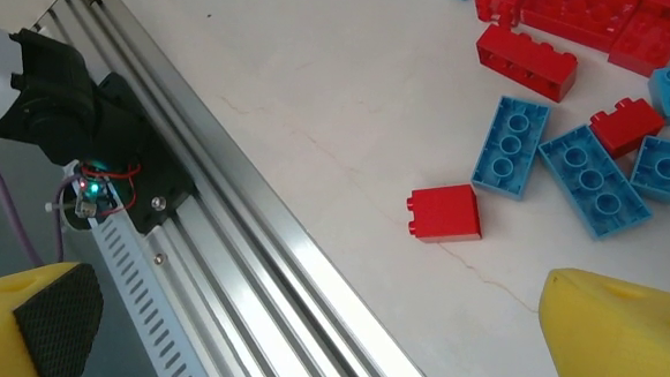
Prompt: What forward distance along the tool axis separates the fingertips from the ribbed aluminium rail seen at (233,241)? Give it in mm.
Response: 235 millimetres from the fingertips.

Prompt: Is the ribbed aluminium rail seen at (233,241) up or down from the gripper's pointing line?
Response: Move down.

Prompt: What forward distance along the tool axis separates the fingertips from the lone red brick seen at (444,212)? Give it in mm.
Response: 167 millimetres from the fingertips.

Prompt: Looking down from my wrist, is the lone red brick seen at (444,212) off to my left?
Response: No

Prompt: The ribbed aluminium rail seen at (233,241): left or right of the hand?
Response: The answer is left.

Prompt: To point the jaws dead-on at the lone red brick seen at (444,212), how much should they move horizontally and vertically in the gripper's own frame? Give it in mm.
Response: Shift 82 millimetres to the right and 109 millimetres down.

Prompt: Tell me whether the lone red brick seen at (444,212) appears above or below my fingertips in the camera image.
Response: In the camera image, the lone red brick seen at (444,212) is above the fingertips.

